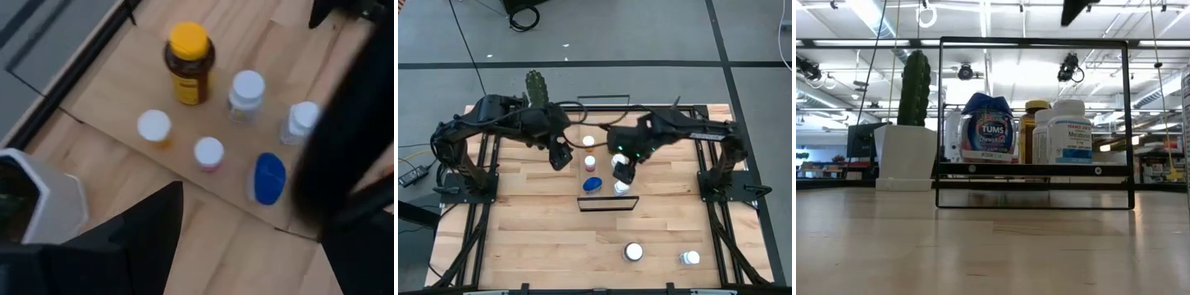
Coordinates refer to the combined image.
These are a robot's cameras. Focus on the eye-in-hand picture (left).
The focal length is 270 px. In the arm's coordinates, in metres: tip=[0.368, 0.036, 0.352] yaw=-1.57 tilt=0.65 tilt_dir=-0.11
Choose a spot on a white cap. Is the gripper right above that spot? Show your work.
White cap: at (209, 153)
Going straight down, the gripper lands at: (216, 223)
Offset right in the picture ≈ -0.015 m
Offset up in the picture ≈ 0.085 m
Picture right, in the arm's axes = (cos(yaw), sin(yaw)) = (cos(-1.57), sin(-1.57)) = (0.001, -1.000)
Picture up, in the arm's axes = (-sin(yaw), cos(yaw)) = (1.000, 0.001)
Move = offset right × picture right + offset up × picture up = -0.015 × (0.001, -1.000) + 0.085 × (1.000, 0.001) = (0.085, 0.015) m
New position = tip + move = (0.368, 0.036) + (0.085, 0.015) = (0.453, 0.051) m
Distance to move = √(0.085² + 0.015²) = 0.086 m
Lined up (within 0.02 m)? 0.086 ≥ 0.02, so no
